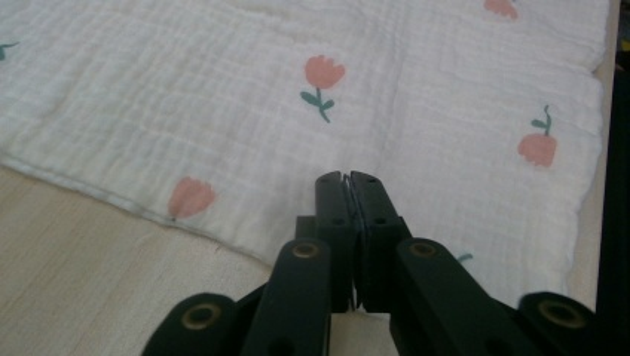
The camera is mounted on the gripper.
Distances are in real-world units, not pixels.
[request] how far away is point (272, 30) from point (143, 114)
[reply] Around 68 mm
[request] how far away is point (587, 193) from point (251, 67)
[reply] Around 148 mm
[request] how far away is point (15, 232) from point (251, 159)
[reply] Around 77 mm
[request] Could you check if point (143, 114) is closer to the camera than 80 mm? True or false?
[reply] False
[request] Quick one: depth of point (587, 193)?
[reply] Around 131 mm
